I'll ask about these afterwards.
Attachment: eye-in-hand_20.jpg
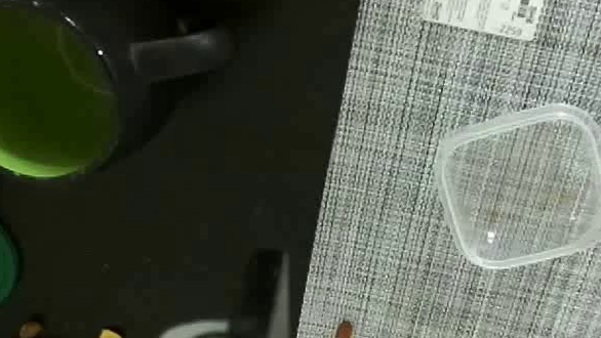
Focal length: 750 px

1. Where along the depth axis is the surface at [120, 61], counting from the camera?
I'd say 34.6 centimeters.
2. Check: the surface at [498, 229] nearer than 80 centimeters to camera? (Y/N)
Y
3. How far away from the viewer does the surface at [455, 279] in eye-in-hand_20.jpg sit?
The depth is 47.3 centimeters.
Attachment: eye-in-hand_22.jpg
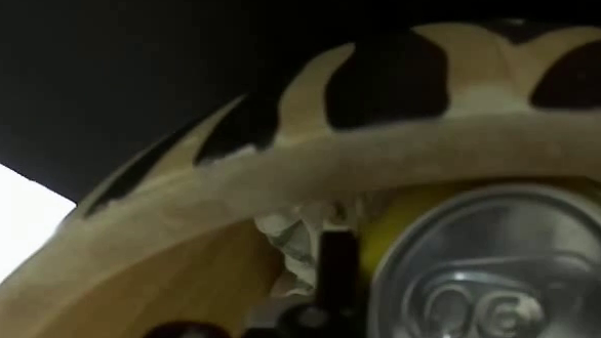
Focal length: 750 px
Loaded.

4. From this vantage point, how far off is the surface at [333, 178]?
Estimated at 12.6 centimeters.
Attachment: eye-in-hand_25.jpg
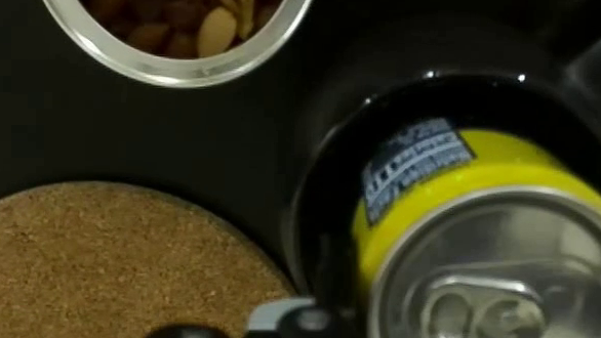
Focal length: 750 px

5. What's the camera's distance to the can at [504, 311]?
Around 14.1 centimeters.
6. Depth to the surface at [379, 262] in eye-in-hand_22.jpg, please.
I'd say 14.8 centimeters.
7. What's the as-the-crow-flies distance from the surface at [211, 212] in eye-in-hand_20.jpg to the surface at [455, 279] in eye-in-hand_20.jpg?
approx 16.1 centimeters
